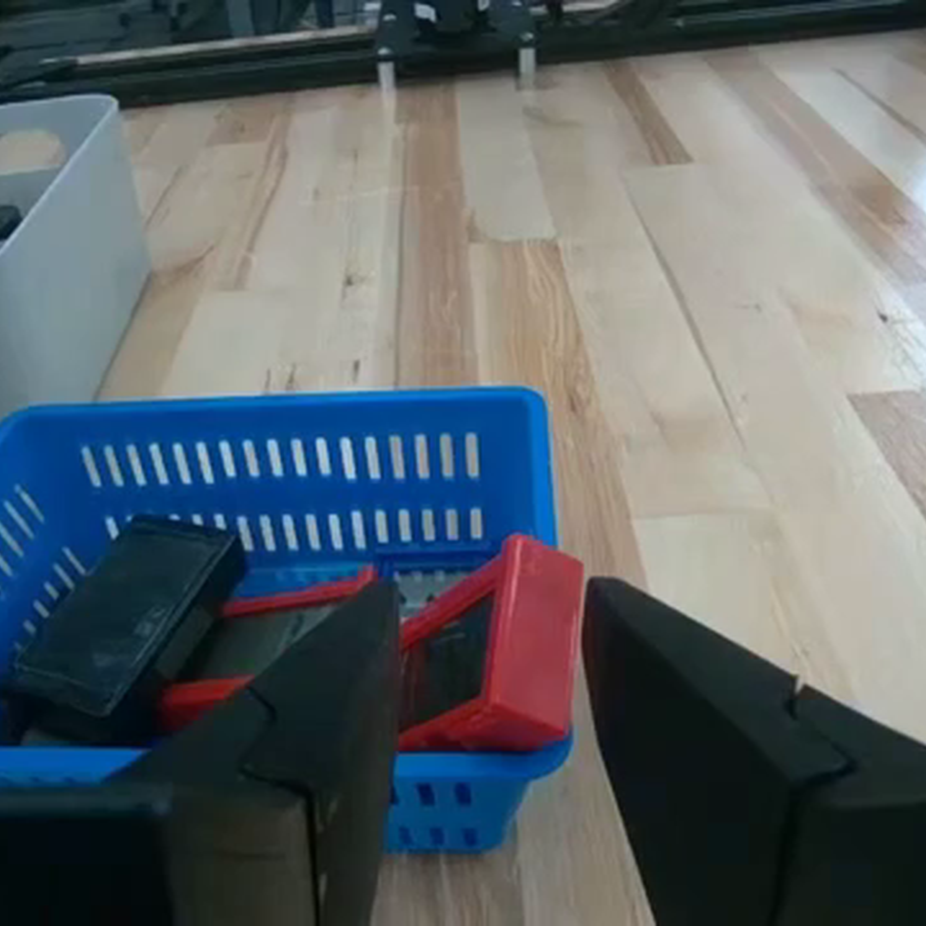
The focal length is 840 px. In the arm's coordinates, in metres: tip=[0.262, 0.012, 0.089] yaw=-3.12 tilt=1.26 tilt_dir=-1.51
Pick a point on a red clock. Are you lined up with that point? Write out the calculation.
Red clock: at (502, 644)
Where the gripper would land if lowered straight down: (516, 803)
Offset right in the image: about -0.001 m
Offset up in the image: about 0.021 m
Image right, in the arm's axes = (cos(yaw), sin(yaw)) = (cos(-3.12), sin(-3.12)) = (-1.000, -0.022)
Image up, in the arm's axes = (-sin(yaw), cos(yaw)) = (0.022, -1.000)
Move = offset right * image right + offset up * image up = -0.001 * (-1.000, -0.022) + 0.021 * (0.022, -1.000) = (0.001, -0.021) m
Target = tip + move = (0.262, 0.012) + (0.001, -0.021) = (0.263, -0.009) m
Length of the move = sqrt(0.001^2 + (-0.021)^2) = 0.021 m
Lined up (within 0.02 m)? 0.021 >= 0.02, so no
